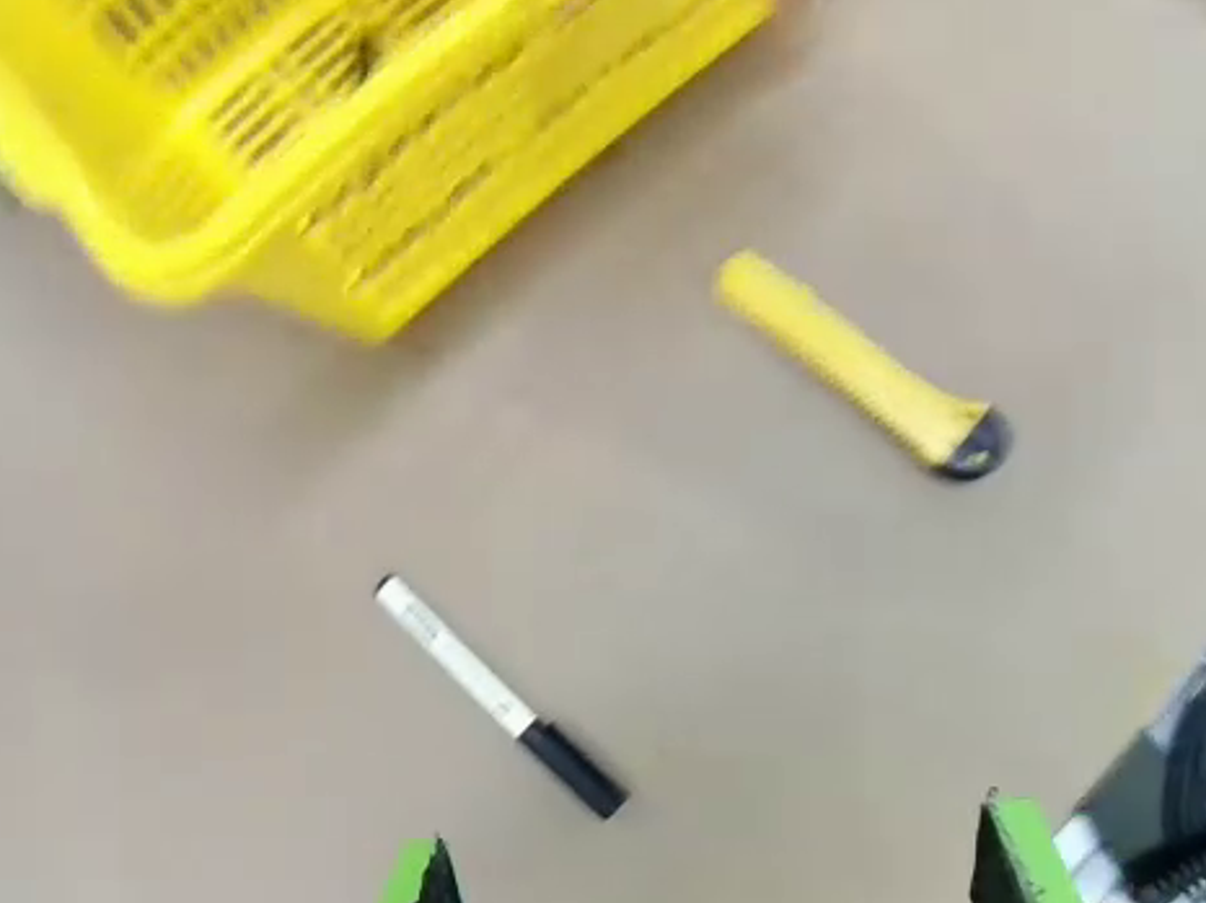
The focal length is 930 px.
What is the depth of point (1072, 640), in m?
0.391
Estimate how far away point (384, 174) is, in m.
0.259
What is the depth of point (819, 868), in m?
0.386
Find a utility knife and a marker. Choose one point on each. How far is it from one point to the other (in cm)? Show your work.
Utility knife: pixel (857, 363), depth ≈ 38.6 cm
Marker: pixel (498, 699), depth ≈ 38.3 cm
Difference in the image plane ≈ 20.9 cm
Depth difference = 38.6 − 38.3 = 0.3 cm
Distance = √(difference in the image plane² + depth difference²) = √(20.9² + 0.3²) = 20.9 cm
